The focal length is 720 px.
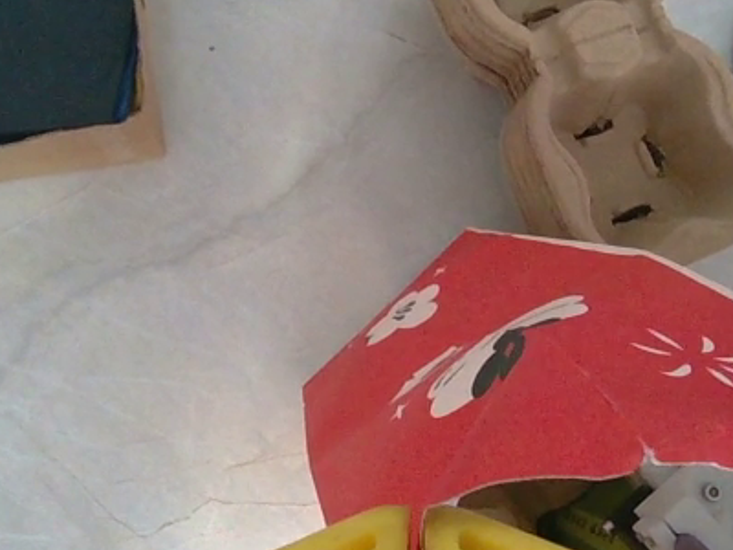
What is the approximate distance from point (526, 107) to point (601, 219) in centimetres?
7.2

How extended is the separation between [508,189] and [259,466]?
193 millimetres

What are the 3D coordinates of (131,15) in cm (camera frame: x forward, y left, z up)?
(33.0, 10.6, 11.7)

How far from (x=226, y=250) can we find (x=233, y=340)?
0.045 metres

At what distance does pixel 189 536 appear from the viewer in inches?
13.55

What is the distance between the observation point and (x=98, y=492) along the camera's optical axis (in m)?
0.343

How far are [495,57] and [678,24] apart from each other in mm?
164

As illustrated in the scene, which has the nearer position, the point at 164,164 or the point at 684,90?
the point at 684,90

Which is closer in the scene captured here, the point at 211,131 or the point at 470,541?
the point at 470,541

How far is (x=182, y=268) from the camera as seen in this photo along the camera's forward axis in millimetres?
363

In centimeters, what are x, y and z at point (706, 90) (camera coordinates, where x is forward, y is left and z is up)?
(31.9, -15.6, 8.4)

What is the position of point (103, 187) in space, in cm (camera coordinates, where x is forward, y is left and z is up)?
(36.4, 13.0, 4.3)

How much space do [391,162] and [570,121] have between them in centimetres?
9.7

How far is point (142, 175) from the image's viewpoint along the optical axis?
0.368 metres

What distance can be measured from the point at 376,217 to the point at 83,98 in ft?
0.489

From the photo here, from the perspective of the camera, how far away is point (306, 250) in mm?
371

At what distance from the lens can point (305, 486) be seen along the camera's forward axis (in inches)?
13.92

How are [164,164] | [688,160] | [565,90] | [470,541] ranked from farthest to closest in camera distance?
[164,164]
[688,160]
[565,90]
[470,541]

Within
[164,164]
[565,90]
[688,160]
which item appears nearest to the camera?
[565,90]

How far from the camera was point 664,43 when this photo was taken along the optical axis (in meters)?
0.324

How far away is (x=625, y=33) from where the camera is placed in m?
0.315

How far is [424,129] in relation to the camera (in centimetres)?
38.9
